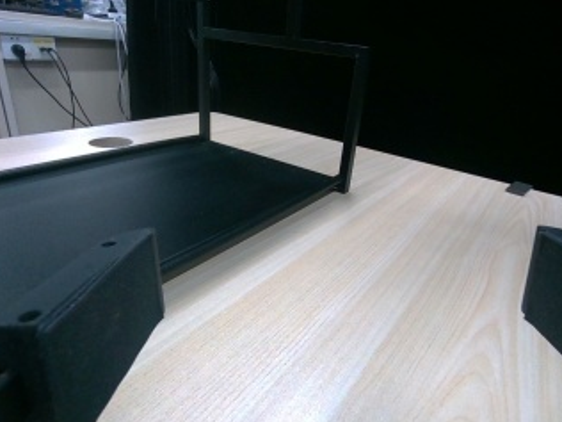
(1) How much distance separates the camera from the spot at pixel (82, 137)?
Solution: Around 48.3 centimeters.
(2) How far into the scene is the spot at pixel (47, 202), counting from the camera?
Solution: Around 29.7 centimeters.
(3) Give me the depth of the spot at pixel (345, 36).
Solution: Around 113.5 centimeters.
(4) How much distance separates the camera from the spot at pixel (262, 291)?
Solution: Around 22.4 centimeters.
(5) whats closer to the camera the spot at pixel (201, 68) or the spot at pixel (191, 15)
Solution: The spot at pixel (201, 68).
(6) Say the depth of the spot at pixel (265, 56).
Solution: Around 127.2 centimeters.
